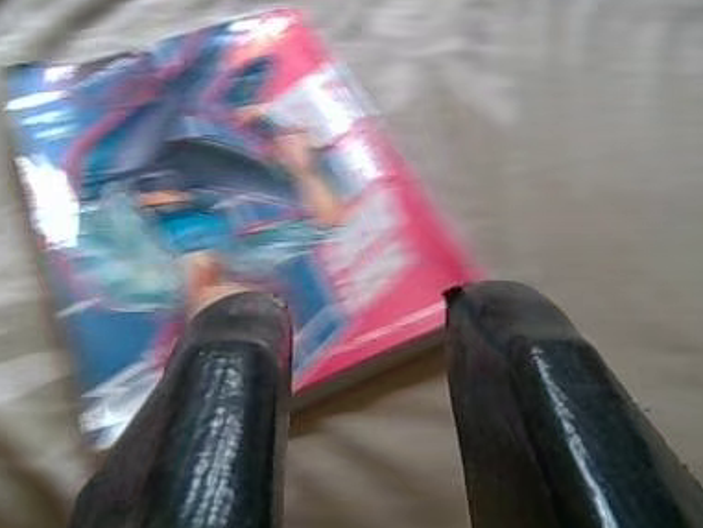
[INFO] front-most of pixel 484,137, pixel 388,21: pixel 484,137
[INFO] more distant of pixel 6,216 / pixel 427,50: pixel 427,50
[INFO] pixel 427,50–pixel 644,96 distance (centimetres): 10
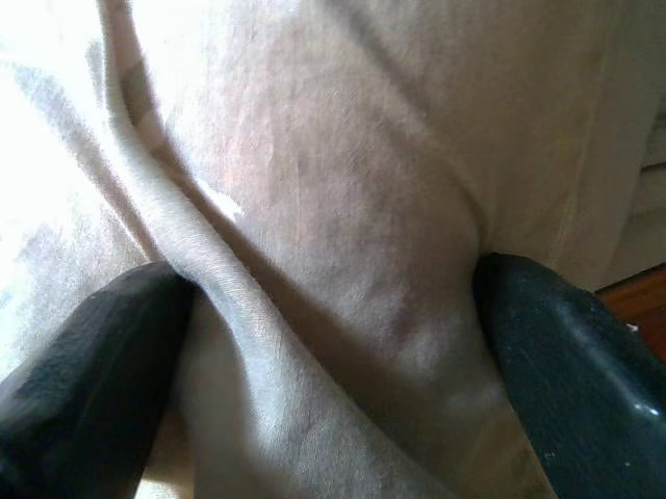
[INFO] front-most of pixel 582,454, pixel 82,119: pixel 582,454
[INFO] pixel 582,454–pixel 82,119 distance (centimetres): 12
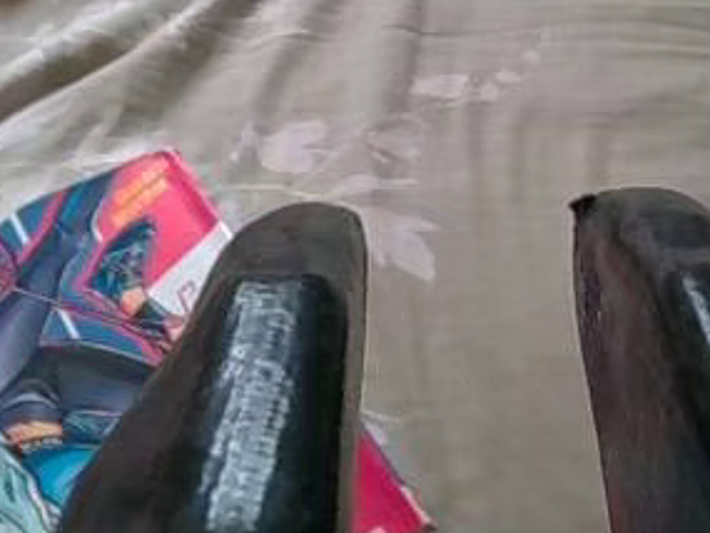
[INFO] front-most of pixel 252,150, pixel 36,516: pixel 36,516
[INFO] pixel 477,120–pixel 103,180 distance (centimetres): 17
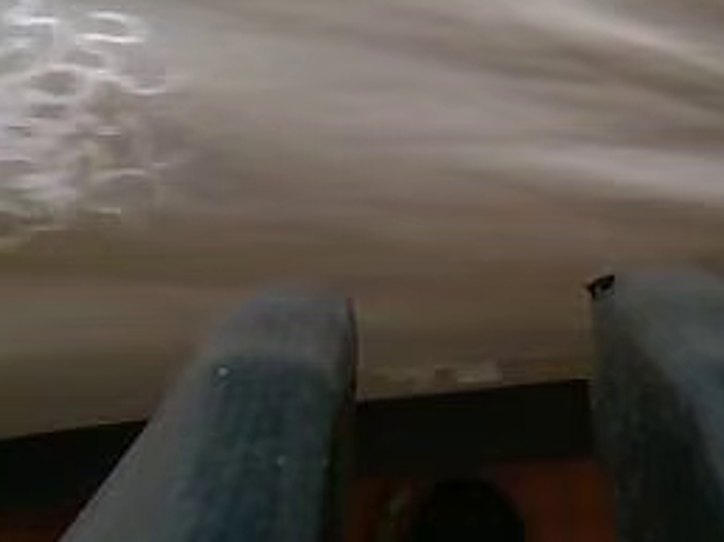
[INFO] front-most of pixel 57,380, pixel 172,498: pixel 172,498
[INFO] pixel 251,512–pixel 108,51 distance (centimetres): 20
